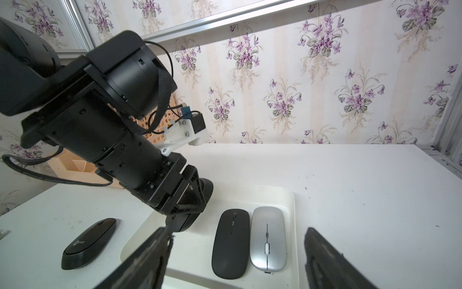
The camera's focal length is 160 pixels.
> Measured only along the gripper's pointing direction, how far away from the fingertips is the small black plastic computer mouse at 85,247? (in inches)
~4.7 in.
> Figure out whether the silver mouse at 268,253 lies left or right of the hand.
Right.
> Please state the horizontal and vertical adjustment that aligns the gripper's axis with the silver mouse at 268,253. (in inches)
2.1 in right, 6.4 in down.
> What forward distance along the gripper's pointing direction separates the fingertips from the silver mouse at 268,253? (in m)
~0.089 m.
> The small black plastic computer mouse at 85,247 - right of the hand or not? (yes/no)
No.
